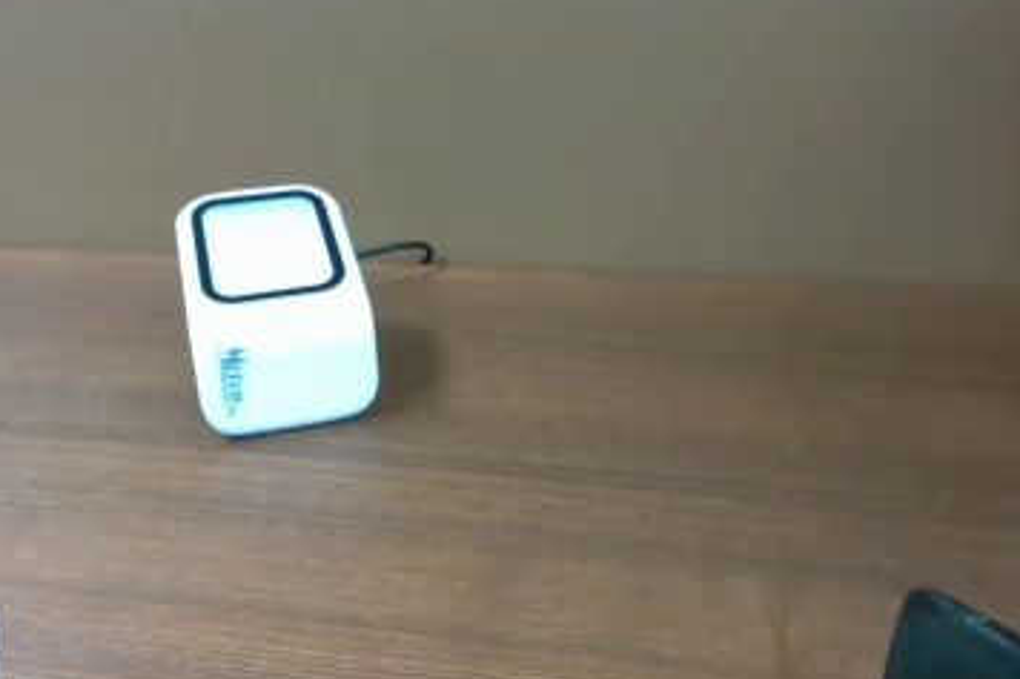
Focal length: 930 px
[INFO] depth reading for the white barcode scanner (millimetres): 461
[INFO] object width the white barcode scanner (millimetres): 87
